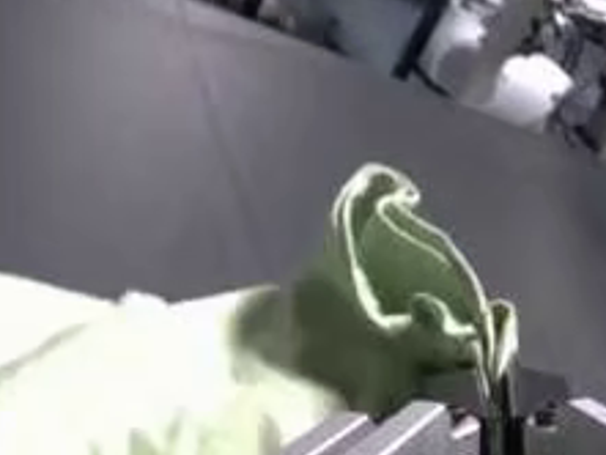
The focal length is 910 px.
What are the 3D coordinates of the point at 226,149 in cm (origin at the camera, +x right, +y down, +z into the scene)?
(-3.8, -4.1, 48.1)

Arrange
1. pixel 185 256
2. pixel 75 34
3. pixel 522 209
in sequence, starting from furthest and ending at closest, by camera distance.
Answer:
1. pixel 522 209
2. pixel 75 34
3. pixel 185 256

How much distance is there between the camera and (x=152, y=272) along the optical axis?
381mm

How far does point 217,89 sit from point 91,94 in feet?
0.28

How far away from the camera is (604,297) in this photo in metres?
0.54

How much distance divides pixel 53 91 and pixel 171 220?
9.6 cm

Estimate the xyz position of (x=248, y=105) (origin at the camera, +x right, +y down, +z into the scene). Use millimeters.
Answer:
(-30, -71, 530)

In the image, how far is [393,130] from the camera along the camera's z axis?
59.5 cm

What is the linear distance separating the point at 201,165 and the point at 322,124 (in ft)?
0.38

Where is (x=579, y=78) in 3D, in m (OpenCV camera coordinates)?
(1.054, -0.567, 3.295)

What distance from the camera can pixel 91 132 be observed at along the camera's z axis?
440mm

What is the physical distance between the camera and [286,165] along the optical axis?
0.50m

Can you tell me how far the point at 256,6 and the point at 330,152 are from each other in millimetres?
1899

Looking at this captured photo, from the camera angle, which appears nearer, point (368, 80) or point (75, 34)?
point (75, 34)

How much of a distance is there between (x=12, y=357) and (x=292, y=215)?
0.19 metres

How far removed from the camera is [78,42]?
0.50 m

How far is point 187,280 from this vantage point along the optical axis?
38.6cm

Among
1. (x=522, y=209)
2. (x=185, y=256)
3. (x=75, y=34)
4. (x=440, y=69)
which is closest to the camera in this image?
(x=185, y=256)

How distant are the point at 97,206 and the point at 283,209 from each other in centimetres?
9.7

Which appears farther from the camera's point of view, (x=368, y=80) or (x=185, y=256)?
(x=368, y=80)

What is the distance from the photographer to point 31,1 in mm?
513

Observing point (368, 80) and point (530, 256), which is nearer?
point (530, 256)

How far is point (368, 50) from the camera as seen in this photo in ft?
10.05
